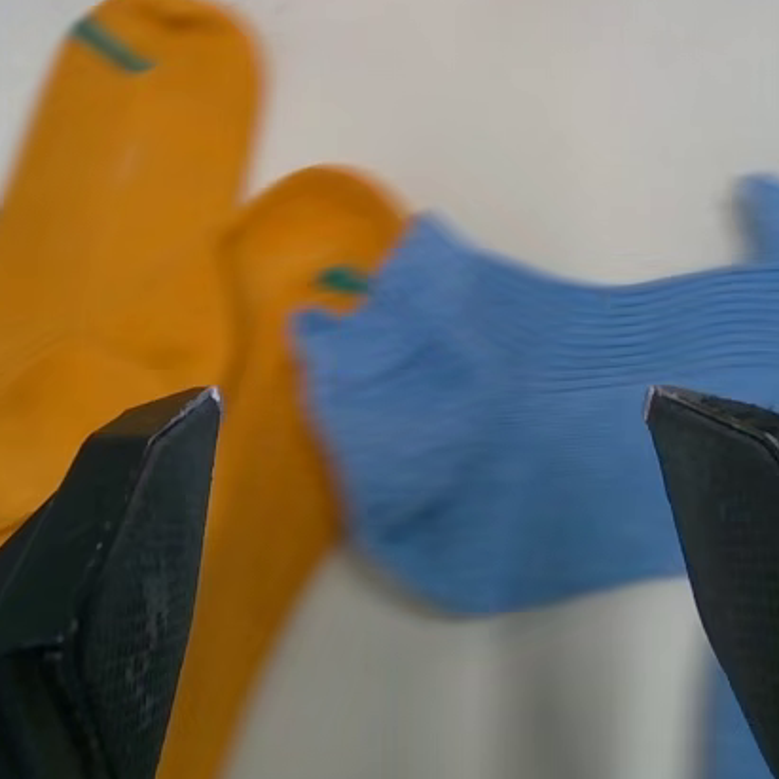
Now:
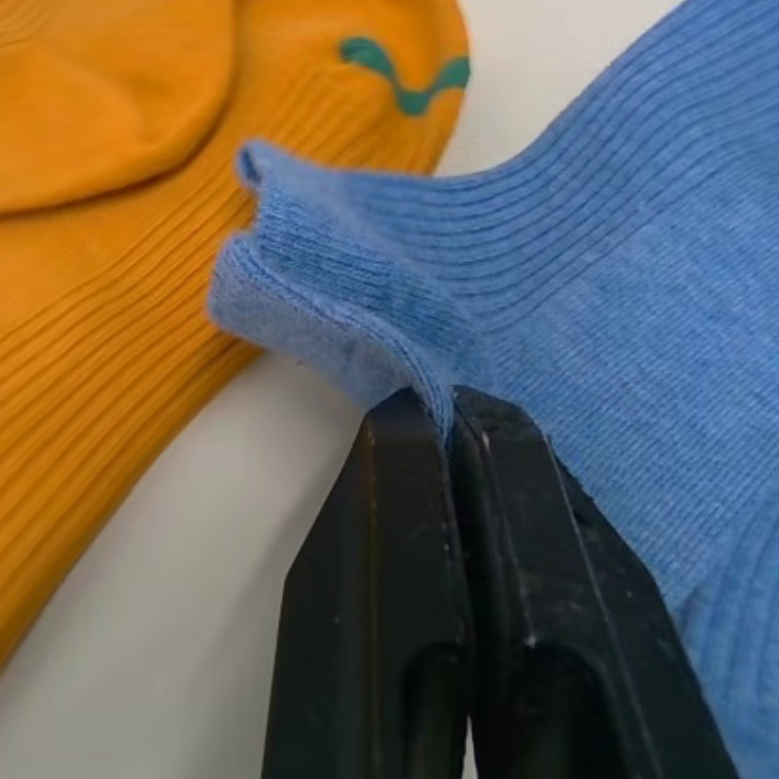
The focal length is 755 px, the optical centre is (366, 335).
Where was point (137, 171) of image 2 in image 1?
hidden
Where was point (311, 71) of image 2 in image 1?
[305, 303]
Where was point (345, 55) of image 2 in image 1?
[328, 283]
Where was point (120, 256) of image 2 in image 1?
hidden
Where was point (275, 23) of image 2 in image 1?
[257, 263]
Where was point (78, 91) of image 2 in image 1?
[116, 377]
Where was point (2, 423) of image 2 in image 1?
hidden
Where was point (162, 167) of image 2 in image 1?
hidden
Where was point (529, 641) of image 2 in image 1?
on the gripper
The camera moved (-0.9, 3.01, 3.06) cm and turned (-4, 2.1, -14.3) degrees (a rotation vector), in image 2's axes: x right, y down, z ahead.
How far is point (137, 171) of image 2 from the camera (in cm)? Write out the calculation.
Same point in image 1: hidden, so can't triangulate
Depth by eye ≈ 14.1 cm
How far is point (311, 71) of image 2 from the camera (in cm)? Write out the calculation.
Same point in image 1: (305, 303)
Lens distortion: small
With the camera's turn undone = (305, 303) rotated by (4, -2.1, 14.3) degrees = (293, 233)
Shift in y = 233 - 71 = 162 px
Pixels from centre = 233 - 335 = -102 px
Depth = (focal length * move down - pixels from centre * move ahead) / shift = (755 * 3.01 - (-102) * 3.06) / 162 = (2272.55 - (-312.12)) / 162 = 2584.67 / 162 = 16.0 cm
